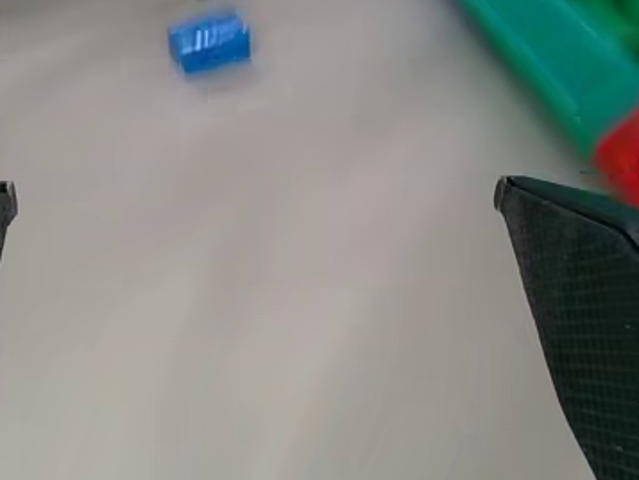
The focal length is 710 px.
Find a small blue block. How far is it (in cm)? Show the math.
Pixel: (210, 42)
Opposite edges: (170, 51), (248, 32)
Size in the image = √((248 − 170)² + (51 − 32)²) = 80 px
True size ≈ 3.4 cm
Distance = focal length × true size / size in the image = 710 × 3.4 / 80 = 30.2 cm
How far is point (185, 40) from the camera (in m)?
0.30
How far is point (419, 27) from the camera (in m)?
0.32
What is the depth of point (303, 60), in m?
0.31
